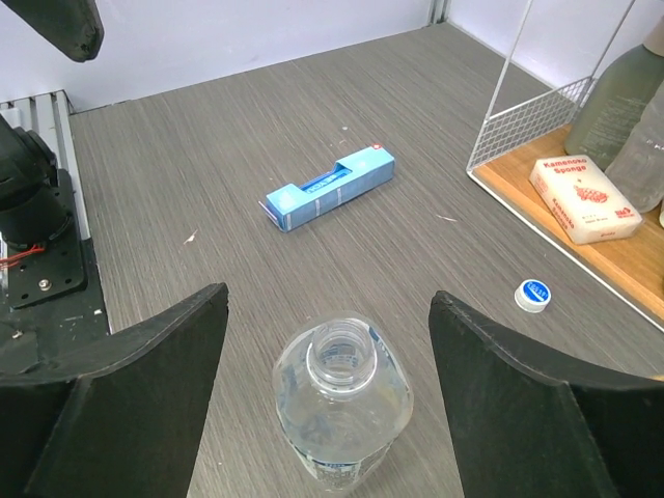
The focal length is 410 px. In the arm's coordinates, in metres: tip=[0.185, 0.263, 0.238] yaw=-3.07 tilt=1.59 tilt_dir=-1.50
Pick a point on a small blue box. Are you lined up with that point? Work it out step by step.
Small blue box: pixel (292, 206)
Spot straight below the gripper: (326, 344)
Error right in the picture ~ -0.042 m
Error up in the picture ~ 0.239 m
Picture right, in the arm's axes = (cos(yaw), sin(yaw)) = (cos(-3.07), sin(-3.07)) = (-0.997, -0.072)
Picture up, in the arm's axes = (-sin(yaw), cos(yaw)) = (0.072, -0.997)
Move = error right * picture right + error up * picture up = -0.042 * (-0.997, -0.072) + 0.239 * (0.072, -0.997) = (0.059, -0.235) m
New position = tip + move = (0.185, 0.263) + (0.059, -0.235) = (0.244, 0.028) m
Distance to move = sqrt(0.059**2 + (-0.235)**2) = 0.242 m
Lined up (within 0.02 m)? 0.242 >= 0.02, so no
